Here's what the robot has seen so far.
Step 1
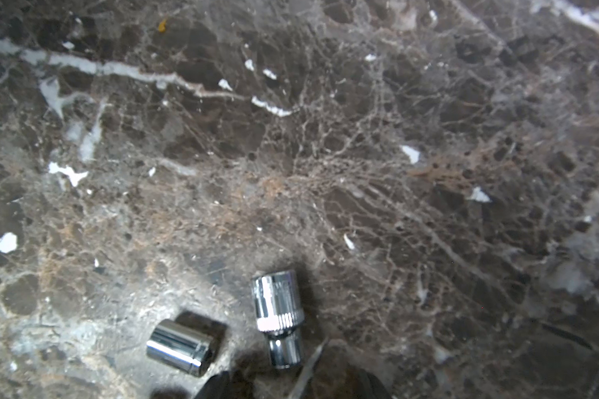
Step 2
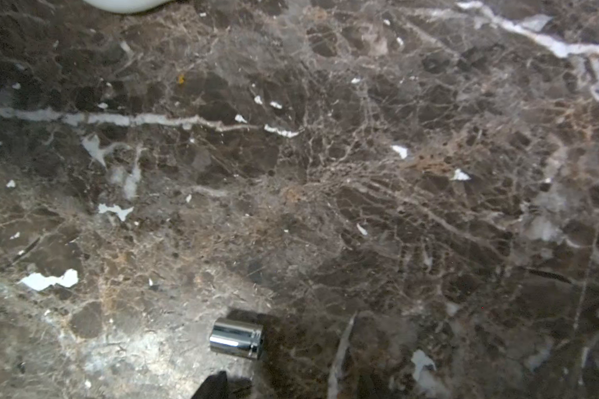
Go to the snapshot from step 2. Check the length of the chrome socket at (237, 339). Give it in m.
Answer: 0.022 meters
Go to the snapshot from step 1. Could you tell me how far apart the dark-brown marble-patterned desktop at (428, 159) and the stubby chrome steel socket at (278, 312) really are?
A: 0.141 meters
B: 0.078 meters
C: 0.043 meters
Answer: B
